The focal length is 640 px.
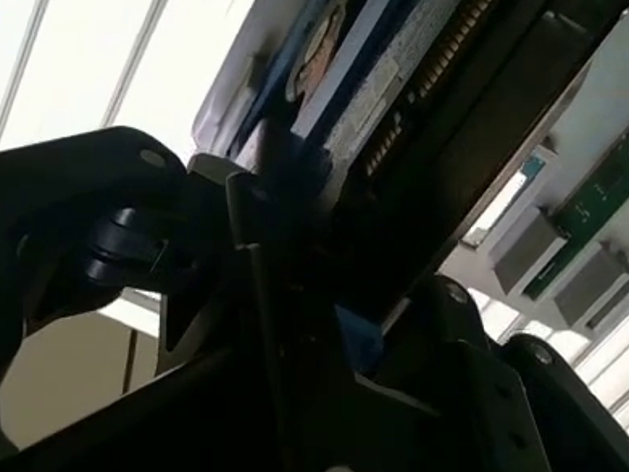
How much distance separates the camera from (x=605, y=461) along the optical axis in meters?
0.10

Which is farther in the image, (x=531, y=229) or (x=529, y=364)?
(x=531, y=229)

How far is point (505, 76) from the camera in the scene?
10.1 centimetres

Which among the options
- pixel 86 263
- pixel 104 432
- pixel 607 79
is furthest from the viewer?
pixel 607 79

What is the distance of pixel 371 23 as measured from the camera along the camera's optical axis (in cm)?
13.1

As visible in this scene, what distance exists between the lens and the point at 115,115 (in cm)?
26.3

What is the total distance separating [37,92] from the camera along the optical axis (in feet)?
0.84

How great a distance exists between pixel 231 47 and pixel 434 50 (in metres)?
0.16

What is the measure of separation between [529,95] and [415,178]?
0.02 m

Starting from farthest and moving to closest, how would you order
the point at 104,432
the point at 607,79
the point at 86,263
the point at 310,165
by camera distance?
the point at 607,79 > the point at 310,165 > the point at 86,263 > the point at 104,432

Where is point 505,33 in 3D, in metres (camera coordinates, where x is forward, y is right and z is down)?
(0.099, 0.030, -0.032)

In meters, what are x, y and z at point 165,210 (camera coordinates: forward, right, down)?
(0.105, -0.025, -0.004)

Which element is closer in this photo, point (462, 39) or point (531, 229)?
point (462, 39)

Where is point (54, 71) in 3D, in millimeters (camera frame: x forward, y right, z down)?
(253, -106, -67)

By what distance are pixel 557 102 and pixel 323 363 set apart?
0.06 meters

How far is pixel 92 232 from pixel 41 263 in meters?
0.01

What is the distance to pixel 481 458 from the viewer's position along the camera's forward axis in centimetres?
8.0

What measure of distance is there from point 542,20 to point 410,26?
2.6cm

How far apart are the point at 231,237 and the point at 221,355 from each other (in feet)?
0.10

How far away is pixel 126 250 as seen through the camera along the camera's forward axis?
4.05 inches

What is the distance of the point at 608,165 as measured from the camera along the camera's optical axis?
0.843ft

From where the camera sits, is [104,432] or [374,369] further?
[374,369]

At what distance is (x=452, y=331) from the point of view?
11.0 cm
